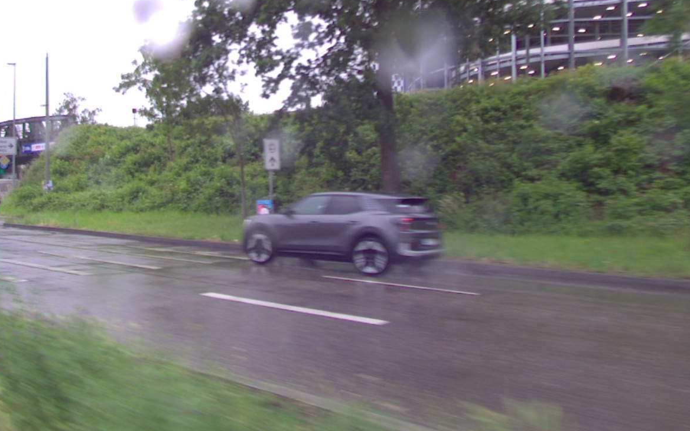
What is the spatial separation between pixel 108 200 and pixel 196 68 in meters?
15.6

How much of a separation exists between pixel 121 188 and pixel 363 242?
26696 mm

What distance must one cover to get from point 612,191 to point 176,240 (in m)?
14.0

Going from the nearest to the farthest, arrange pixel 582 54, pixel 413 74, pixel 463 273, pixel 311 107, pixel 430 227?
1. pixel 430 227
2. pixel 463 273
3. pixel 311 107
4. pixel 413 74
5. pixel 582 54

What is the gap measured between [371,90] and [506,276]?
8.41 meters

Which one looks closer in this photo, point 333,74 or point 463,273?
point 463,273

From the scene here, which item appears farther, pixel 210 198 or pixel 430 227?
pixel 210 198

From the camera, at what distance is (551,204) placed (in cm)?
1940

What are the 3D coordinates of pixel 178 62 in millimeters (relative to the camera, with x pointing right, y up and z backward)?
(-6190, 5522, -21007)

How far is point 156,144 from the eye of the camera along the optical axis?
39441 millimetres

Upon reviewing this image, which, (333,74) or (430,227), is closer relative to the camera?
(430,227)

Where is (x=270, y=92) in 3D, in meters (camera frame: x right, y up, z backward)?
(-2.31, 3.73, -18.01)

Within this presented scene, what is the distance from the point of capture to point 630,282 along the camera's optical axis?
1128cm

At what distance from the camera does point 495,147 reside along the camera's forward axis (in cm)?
2413

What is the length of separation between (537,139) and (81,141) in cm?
3695

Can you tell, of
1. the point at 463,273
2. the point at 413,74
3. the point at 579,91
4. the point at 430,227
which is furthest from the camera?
the point at 579,91

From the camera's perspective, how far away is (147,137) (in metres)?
42.9

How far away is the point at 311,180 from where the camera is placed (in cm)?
2624

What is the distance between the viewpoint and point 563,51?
200 feet

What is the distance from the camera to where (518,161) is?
2271 centimetres

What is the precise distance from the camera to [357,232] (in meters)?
11.4

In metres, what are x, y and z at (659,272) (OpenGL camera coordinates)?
(5.37, -0.93, -11.23)

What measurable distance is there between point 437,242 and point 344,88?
942 cm
